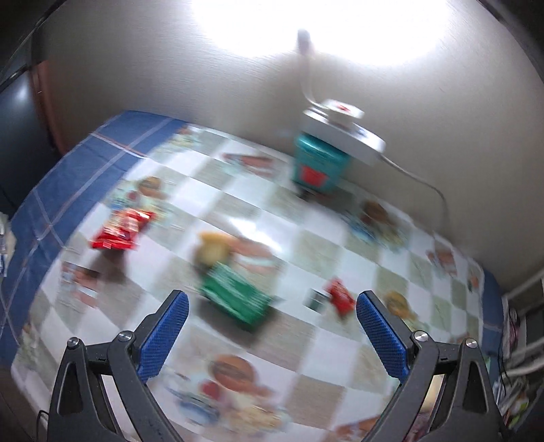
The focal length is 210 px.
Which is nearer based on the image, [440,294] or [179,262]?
[179,262]

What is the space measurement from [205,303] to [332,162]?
0.253m

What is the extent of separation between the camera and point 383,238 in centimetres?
31.9

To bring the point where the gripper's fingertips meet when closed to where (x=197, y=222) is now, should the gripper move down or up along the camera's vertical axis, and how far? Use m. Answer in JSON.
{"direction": "up", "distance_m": 0.050}

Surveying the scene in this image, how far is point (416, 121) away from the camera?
234mm

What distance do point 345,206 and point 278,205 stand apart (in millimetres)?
119

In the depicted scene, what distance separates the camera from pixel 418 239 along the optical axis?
1.081ft

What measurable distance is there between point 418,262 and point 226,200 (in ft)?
1.138

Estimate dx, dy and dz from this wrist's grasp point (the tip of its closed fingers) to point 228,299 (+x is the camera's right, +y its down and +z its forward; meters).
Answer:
(-0.044, 0.034, 0.078)

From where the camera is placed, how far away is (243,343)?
20.7 cm

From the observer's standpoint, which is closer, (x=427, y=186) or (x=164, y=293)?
(x=164, y=293)

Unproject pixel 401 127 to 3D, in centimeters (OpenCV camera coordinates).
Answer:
(20.8, -16.9, 25.4)

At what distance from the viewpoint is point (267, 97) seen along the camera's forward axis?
1.029 feet

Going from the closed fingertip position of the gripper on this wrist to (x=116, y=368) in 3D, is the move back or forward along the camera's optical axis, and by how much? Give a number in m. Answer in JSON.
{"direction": "back", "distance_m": 0.086}

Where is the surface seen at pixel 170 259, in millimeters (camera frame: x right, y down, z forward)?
(-128, 33, 243)

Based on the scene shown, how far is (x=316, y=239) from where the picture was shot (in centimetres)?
29.5

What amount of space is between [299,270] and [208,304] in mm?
121

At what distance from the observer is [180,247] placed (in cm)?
25.4

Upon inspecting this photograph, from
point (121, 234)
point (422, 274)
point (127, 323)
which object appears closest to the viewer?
point (127, 323)

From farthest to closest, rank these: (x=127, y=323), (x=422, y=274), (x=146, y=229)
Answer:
(x=422, y=274)
(x=146, y=229)
(x=127, y=323)

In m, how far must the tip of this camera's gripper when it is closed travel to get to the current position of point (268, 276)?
0.126

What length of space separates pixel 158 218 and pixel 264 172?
191 millimetres

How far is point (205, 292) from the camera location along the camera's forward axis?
0.678ft

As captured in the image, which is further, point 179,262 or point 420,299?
point 420,299

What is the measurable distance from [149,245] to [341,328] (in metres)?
0.272

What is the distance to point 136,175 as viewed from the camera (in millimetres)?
304

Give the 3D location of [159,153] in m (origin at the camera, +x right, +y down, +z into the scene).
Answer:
(-0.213, -0.153, 0.339)
